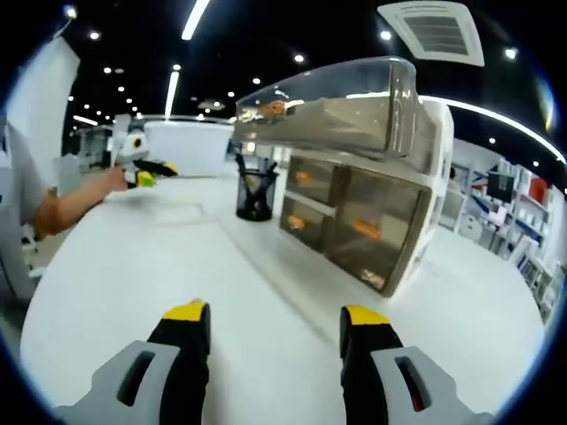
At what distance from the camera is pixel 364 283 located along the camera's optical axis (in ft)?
0.669

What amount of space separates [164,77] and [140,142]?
448.6 centimetres

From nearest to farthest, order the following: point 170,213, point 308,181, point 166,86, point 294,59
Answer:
point 308,181 → point 170,213 → point 294,59 → point 166,86

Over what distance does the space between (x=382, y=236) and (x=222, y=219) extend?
0.943ft

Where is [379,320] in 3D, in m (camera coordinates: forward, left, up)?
(0.079, -0.054, -0.054)

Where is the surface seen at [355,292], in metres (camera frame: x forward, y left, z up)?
(0.199, -0.092, -0.088)

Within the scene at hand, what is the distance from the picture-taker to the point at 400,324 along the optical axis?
14.6cm

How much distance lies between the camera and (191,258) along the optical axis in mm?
221

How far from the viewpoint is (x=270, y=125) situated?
15.5 cm

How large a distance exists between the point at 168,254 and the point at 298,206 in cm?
20.4

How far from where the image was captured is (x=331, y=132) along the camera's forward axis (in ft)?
0.349

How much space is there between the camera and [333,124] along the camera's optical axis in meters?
0.103

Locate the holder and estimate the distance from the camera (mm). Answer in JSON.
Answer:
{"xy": [257, 193], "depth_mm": 374}

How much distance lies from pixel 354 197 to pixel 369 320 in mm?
156

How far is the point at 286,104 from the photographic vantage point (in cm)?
13.0

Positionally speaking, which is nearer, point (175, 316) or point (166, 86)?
point (175, 316)

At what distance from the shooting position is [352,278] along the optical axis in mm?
220

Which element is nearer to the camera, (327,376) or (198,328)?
(198,328)
